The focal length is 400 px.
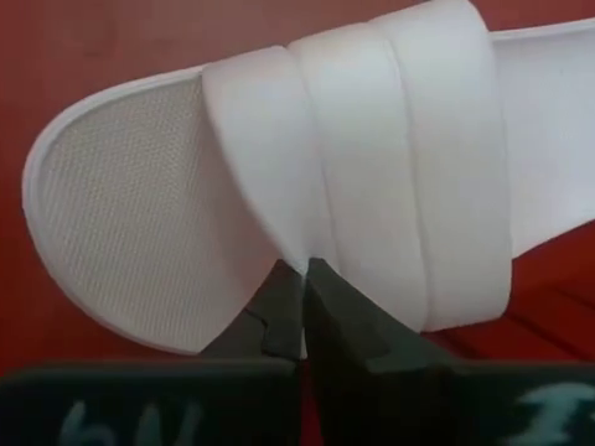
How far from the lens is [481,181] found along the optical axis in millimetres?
130

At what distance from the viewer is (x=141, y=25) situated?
135 mm

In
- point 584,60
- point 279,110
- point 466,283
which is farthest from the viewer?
point 584,60

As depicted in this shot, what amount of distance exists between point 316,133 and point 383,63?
0.091 ft

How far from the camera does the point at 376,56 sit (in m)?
0.117

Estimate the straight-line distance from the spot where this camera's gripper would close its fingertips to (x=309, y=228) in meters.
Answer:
0.020

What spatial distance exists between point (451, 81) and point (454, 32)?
1.4 cm

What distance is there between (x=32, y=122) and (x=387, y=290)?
13.4 cm

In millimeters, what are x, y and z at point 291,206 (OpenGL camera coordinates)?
(-2, 5, -117)

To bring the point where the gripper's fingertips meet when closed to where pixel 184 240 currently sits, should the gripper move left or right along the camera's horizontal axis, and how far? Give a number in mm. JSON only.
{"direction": "left", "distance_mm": 39}

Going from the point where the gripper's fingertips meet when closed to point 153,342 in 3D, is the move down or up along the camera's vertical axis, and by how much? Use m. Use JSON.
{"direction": "down", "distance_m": 0.024}

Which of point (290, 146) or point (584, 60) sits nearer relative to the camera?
point (290, 146)

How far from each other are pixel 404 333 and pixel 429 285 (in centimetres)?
7.4

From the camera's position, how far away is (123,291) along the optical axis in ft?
0.428

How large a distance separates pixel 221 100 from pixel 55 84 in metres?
0.066

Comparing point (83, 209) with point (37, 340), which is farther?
point (37, 340)

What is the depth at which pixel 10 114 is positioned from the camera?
0.128 meters

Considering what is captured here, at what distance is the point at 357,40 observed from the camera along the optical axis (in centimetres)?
12.0

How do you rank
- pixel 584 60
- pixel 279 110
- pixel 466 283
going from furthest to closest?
1. pixel 584 60
2. pixel 466 283
3. pixel 279 110

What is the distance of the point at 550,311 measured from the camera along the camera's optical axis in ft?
0.580

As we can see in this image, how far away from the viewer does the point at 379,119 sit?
0.118 m

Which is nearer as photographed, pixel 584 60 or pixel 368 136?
pixel 368 136

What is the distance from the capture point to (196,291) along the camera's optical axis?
139 millimetres

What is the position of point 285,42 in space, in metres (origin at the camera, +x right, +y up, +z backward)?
(-0.005, 0.068, -0.152)

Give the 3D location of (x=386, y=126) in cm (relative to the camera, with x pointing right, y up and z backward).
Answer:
(2.5, 2.8, -11.9)

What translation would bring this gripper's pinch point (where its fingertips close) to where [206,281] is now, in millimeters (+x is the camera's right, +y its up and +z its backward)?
(-33, -3, -29)

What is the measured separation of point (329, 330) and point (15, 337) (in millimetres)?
131
